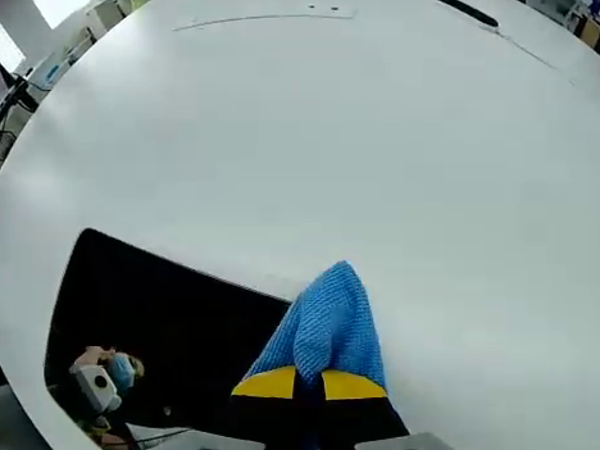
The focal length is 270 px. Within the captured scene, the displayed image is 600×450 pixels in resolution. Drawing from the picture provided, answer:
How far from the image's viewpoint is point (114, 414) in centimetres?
11.4

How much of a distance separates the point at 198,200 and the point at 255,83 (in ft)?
0.420

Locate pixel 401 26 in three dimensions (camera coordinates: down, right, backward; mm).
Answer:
(-263, 134, -265)

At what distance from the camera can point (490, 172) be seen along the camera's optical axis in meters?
0.162

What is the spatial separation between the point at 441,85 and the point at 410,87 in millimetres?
37

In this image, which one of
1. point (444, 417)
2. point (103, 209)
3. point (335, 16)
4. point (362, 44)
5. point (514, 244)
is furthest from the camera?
point (335, 16)

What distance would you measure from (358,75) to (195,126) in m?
0.151

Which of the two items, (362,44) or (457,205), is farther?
(362,44)

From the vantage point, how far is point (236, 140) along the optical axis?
194 mm

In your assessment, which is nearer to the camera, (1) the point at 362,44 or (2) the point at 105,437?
(2) the point at 105,437

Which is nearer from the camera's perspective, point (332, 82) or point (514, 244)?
point (514, 244)

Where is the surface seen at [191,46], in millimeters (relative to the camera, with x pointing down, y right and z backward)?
(-248, -144, -289)

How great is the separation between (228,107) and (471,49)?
0.307m

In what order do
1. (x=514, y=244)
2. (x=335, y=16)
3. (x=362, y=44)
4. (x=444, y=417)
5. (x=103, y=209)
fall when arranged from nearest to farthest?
1. (x=444, y=417)
2. (x=514, y=244)
3. (x=103, y=209)
4. (x=362, y=44)
5. (x=335, y=16)

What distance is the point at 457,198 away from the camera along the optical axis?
15.5 centimetres

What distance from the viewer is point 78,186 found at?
0.208m

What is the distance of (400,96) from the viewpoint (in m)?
0.199

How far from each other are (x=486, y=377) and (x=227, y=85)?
0.307 meters

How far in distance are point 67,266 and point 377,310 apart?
242mm

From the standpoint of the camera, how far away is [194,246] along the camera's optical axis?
16.0cm

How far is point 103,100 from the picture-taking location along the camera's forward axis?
0.894ft

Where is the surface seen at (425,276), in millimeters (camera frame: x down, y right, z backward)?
(27, 70, -137)

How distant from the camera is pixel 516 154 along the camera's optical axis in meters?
0.167
